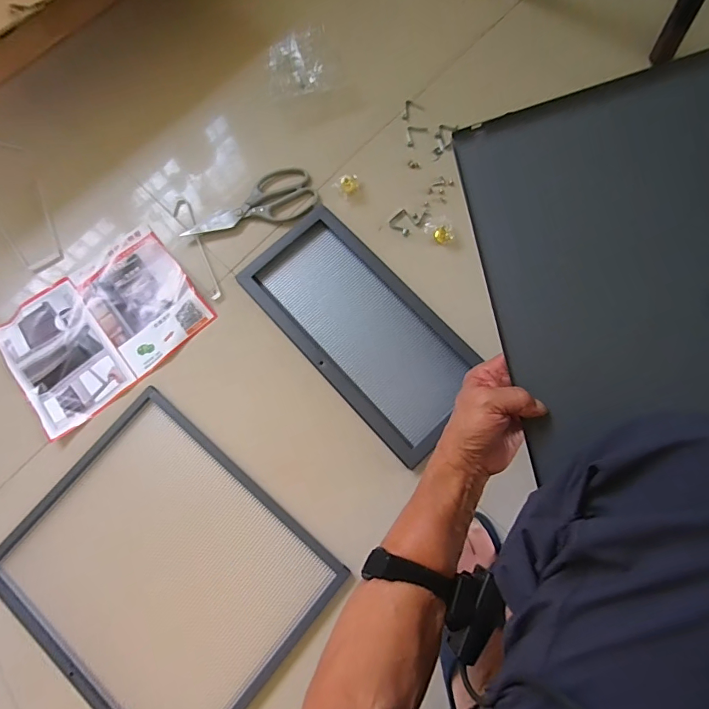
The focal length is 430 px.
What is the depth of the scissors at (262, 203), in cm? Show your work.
Opposite edges: (179, 236), (311, 178)
Actual span across the view ≈ 22.0 cm
Span in the image = sqrt((311 - 179)^2 + (236 - 178)^2) = 144 px
Depth = focal length * actual span / span in the image = 430 * 22.0 / 144 = 65.7 cm
